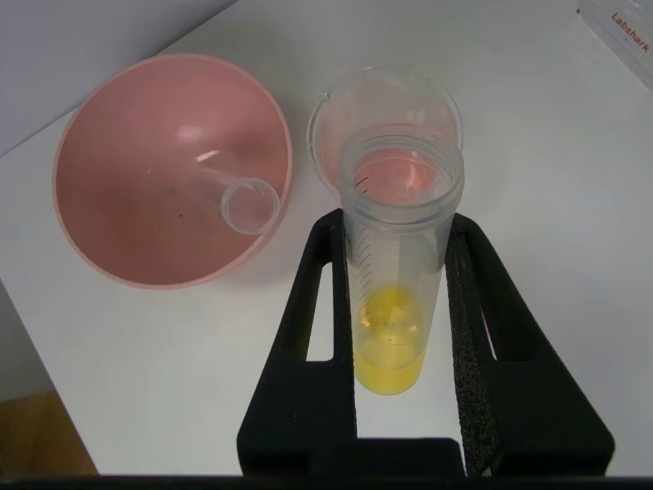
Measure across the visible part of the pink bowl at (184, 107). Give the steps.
Physical size ≈ 14.5 cm
Edge pixels: (54, 171), (290, 171)
Size in the image = 290 − 54 = 236 px
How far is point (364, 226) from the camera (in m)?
0.109
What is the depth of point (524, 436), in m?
0.066
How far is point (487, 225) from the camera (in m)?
0.321
